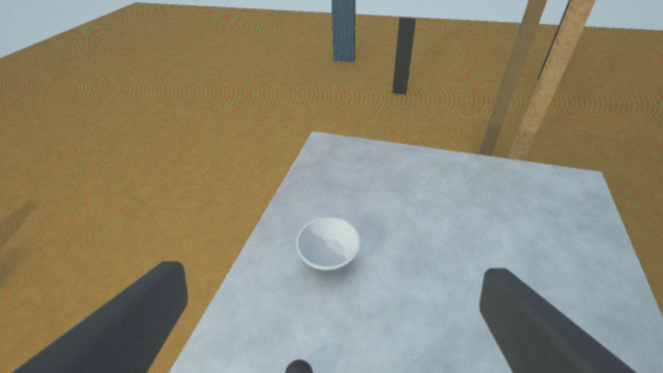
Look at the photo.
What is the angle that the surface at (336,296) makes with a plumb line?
approx. 90 degrees
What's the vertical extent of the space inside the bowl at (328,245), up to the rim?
approx. 3.3 centimeters
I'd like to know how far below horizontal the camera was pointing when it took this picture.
approx. 43 degrees
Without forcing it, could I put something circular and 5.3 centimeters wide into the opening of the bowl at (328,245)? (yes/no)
yes
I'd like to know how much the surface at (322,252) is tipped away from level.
approx. 0 degrees
